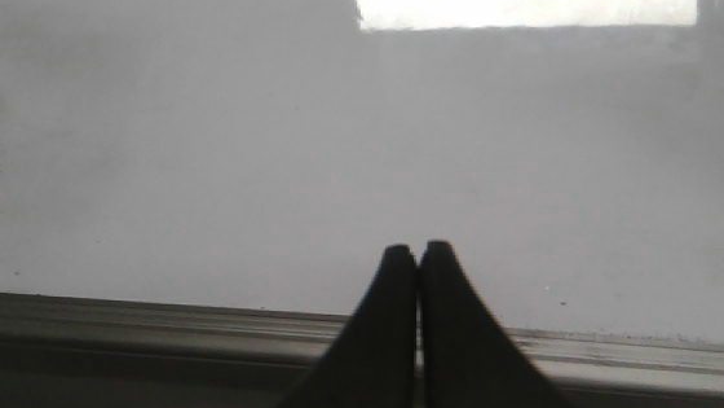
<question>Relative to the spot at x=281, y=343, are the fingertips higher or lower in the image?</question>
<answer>The fingertips are higher in the image.</answer>
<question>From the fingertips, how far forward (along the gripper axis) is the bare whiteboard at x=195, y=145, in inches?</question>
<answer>That'd be 7 in.</answer>
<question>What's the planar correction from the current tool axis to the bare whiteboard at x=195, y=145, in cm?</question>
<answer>It's 10 cm to the left and 5 cm down.</answer>
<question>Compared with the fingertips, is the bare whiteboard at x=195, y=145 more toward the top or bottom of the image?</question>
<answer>The bare whiteboard at x=195, y=145 is nearer the top of the image than the fingertips.</answer>
